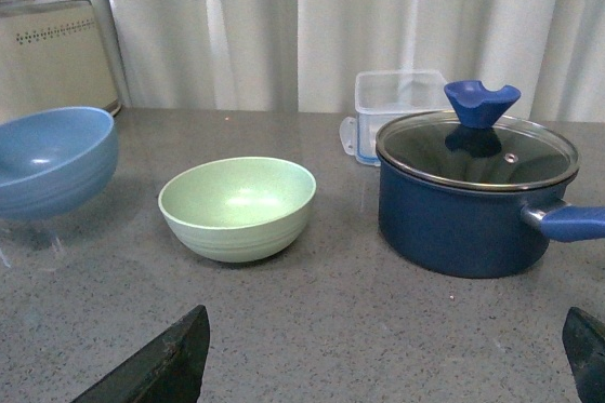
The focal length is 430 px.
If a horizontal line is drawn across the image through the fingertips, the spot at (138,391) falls below it.
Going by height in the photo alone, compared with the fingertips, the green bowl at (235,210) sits higher.
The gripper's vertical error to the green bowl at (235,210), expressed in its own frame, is 13.3 cm down.
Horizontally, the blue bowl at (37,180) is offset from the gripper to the left.
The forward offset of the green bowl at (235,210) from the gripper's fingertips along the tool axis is 29.7 cm.
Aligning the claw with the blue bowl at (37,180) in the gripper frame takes 24.8 cm left and 7.0 cm down.
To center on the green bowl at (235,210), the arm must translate left.
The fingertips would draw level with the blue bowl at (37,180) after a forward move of 22.9 cm.
